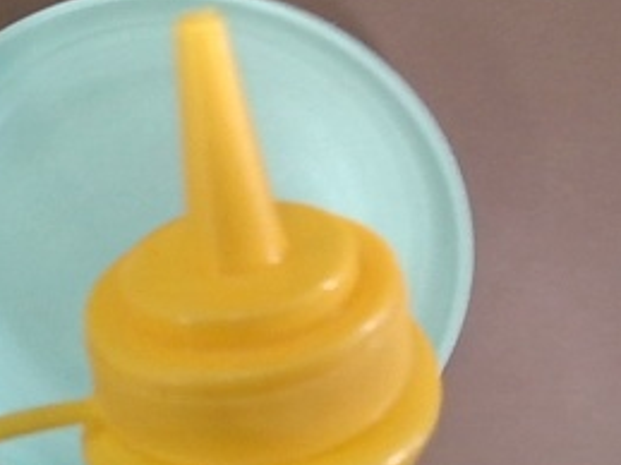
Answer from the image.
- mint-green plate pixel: (x=29, y=207)
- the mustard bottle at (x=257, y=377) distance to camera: 9.8 centimetres.
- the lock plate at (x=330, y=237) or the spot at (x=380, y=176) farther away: Not in this picture.
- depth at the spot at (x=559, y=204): 35.4 centimetres.
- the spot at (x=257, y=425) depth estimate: 9.9 centimetres.
